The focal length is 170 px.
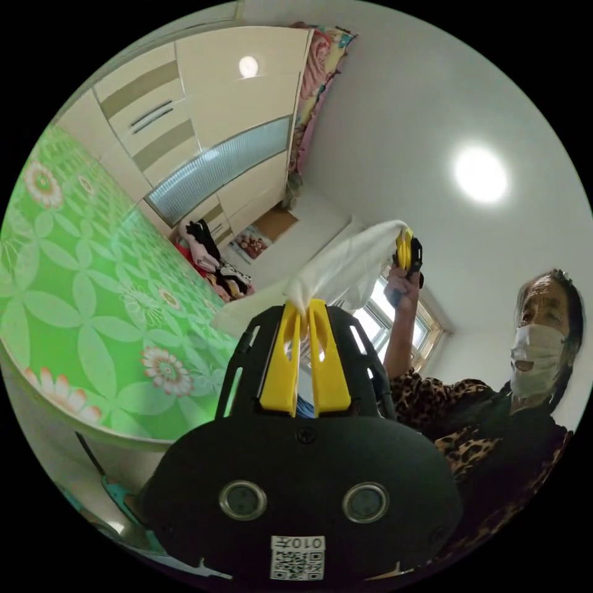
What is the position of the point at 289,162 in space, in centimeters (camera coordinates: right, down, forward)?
(-10.5, -168.0, 168.7)

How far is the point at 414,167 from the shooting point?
125.9 cm

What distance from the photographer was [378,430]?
4.4 cm

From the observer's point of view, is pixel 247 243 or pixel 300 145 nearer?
pixel 300 145

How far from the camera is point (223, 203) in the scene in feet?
4.91

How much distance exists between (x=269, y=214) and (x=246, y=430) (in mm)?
2896

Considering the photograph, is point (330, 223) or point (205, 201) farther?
point (330, 223)

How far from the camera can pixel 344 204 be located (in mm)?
2509

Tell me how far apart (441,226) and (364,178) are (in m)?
1.17

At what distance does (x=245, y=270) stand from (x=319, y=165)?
1.93 metres

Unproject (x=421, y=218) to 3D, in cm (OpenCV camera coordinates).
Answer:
(157.0, -106.3, 172.3)

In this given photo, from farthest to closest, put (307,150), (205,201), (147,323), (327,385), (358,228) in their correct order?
1. (358,228)
2. (307,150)
3. (205,201)
4. (147,323)
5. (327,385)

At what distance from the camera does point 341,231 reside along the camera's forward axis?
2.62 m

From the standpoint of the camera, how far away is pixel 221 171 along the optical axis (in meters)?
1.13

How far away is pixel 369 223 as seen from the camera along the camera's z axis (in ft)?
8.14

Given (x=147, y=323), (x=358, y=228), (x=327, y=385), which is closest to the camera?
(x=327, y=385)

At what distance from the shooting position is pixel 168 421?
0.11 metres

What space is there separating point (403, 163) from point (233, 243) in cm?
247.8

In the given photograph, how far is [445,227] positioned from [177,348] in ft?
8.46

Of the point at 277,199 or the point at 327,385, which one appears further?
the point at 277,199

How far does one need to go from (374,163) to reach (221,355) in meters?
2.40

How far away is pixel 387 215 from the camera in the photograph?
6.904 feet

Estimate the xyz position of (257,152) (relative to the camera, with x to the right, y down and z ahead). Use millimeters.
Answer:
(-377, -1379, 1218)
